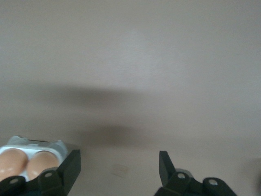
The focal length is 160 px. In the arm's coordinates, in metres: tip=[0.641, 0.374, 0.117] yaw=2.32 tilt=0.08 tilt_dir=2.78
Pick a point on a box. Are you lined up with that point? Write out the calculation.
Box: at (35, 148)
Going straight down, the gripper lands at: (120, 126)
Offset right in the picture ≈ -0.136 m
Offset up in the picture ≈ -0.023 m
Picture right, in the arm's axes = (cos(yaw), sin(yaw)) = (cos(2.32), sin(2.32)) = (-0.681, 0.732)
Picture up, in the arm's axes = (-sin(yaw), cos(yaw)) = (-0.732, -0.681)
Move = offset right · picture right + offset up · picture up = -0.136 · (-0.681, 0.732) + (-0.023) · (-0.732, -0.681) = (0.109, -0.084) m
Goal = tip + move = (0.641, 0.374) + (0.109, -0.084) = (0.750, 0.290) m
Distance to move = √(0.109² + (-0.084)²) = 0.138 m
Lined up (within 0.02 m)? 0.138 ≥ 0.02, so no
